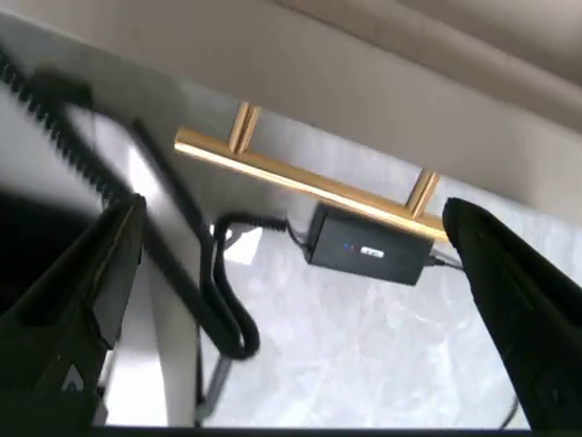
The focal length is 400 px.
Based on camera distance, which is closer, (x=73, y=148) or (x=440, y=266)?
(x=73, y=148)

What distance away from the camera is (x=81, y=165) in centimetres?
32.3

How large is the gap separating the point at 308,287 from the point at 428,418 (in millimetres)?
434

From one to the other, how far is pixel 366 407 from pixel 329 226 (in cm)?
42.8

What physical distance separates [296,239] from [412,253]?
0.644 feet

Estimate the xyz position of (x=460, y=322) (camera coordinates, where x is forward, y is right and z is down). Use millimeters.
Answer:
(747, 312, 192)

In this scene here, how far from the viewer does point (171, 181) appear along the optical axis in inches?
14.39

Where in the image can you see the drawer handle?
[314, 183]

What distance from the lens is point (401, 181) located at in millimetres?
652

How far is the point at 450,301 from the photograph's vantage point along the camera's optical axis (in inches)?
28.54

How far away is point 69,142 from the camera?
1.039ft

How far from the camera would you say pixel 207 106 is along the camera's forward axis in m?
0.560

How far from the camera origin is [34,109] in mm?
314

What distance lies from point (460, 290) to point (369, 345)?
19.2 cm

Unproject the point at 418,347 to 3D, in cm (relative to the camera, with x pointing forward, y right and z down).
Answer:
(76.1, 24.1, 24.5)

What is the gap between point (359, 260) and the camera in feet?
2.174

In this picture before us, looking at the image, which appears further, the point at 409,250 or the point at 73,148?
the point at 409,250
